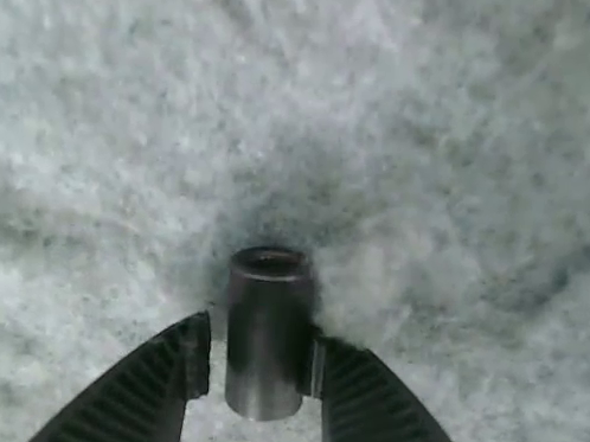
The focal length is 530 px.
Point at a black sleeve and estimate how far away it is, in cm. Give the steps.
Location: (267, 332)
Endpoints: (274, 420), (276, 247)
Apparent size = √((276 - 274)² + (420 - 247)²) = 173 px
Real size ≈ 3.8 cm
Depth = focal length · real size / apparent size = 530 · 3.8 / 173 = 11.6 cm
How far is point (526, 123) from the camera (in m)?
0.111
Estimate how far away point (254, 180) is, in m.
0.116
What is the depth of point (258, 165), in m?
0.115
